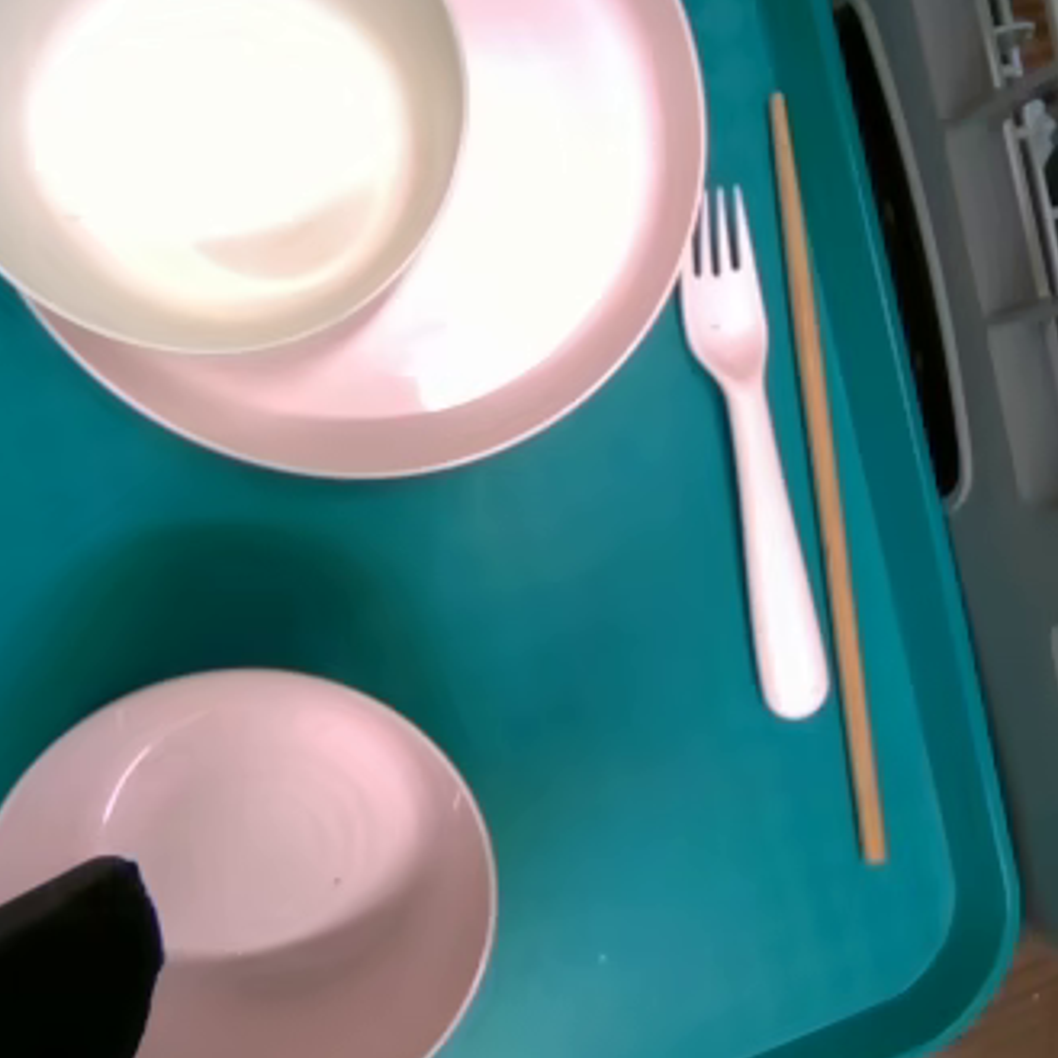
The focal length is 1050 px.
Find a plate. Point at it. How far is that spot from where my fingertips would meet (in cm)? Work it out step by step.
Where the fingertips would meet: pixel (645, 916), depth ≈ 9.5 cm
Plate: pixel (400, 397), depth ≈ 28.8 cm
Ahead = object depth - fingertip depth = 28.8 - 9.5 = 19.3 cm
Right of the fingertips ≈ -7.0 cm
Down from the fingertips ≈ -7.5 cm
Distance = √(ahead² + right² + down²) = √(19.3² + (-7.0)² + (-7.5)²) = 21.9 cm
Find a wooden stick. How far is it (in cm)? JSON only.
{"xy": [776, 107], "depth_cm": 31.1}
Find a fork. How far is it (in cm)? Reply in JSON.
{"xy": [721, 274], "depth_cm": 30.8}
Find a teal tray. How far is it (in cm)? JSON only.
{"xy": [33, 561], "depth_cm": 27.4}
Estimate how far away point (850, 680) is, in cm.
32.9
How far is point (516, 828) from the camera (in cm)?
31.1
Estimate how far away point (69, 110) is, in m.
0.260
